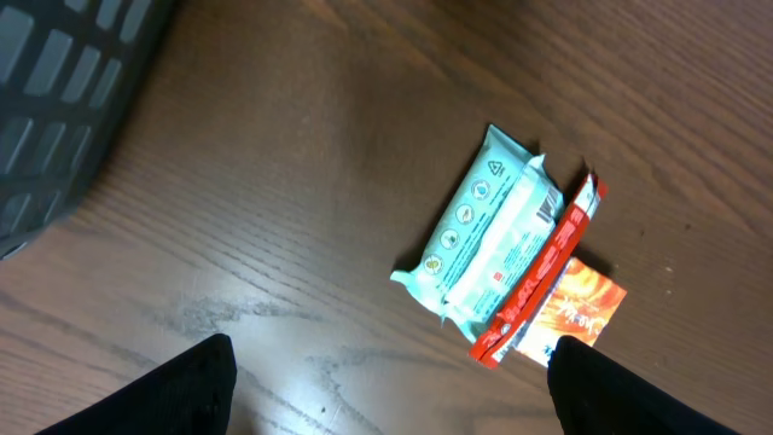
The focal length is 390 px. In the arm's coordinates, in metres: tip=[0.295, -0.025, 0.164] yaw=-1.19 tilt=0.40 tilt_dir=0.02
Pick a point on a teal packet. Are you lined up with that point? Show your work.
Teal packet: pixel (488, 236)
Spot straight below the gripper: (350, 246)
Gap right in the image ≈ 0.088 m
Gap up in the image ≈ 0.010 m
Image right, in the arm's axes = (cos(yaw), sin(yaw)) = (cos(-1.19), sin(-1.19)) = (0.372, -0.928)
Image up, in the arm's axes = (-sin(yaw), cos(yaw)) = (0.928, 0.372)
Move = gap right × image right + gap up × image up = 0.088 × (0.372, -0.928) + 0.010 × (0.928, 0.372) = (0.042, -0.078) m
Target = tip + move = (0.295, -0.025) + (0.042, -0.078) = (0.337, -0.103) m
Distance to move = √(0.042² + (-0.078)²) = 0.089 m
Lined up (within 0.02 m)? 0.089 ≥ 0.02, so no
